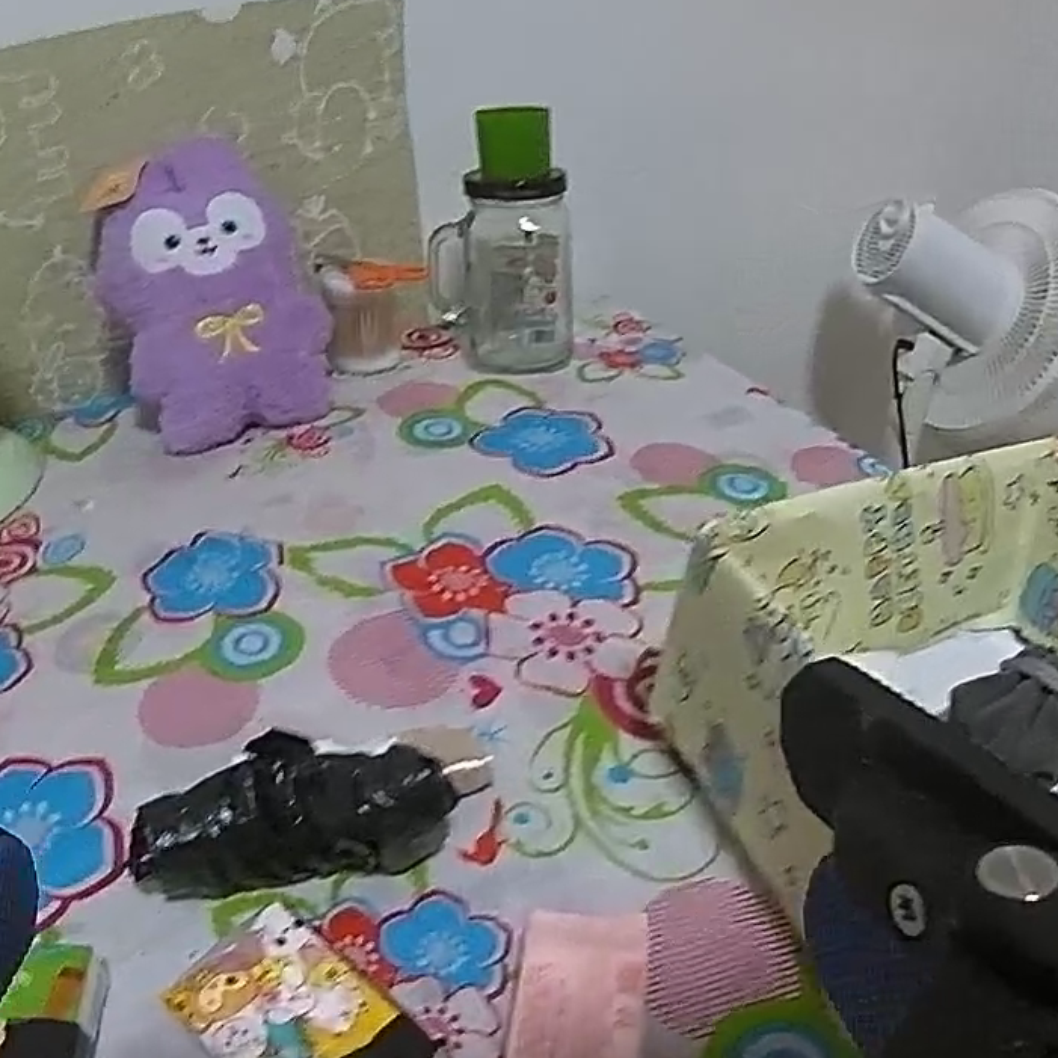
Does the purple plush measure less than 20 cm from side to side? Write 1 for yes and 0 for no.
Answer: 1
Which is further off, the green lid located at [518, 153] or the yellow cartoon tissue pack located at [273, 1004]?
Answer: the green lid
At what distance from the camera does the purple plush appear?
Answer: I'd estimate 57.1 cm.
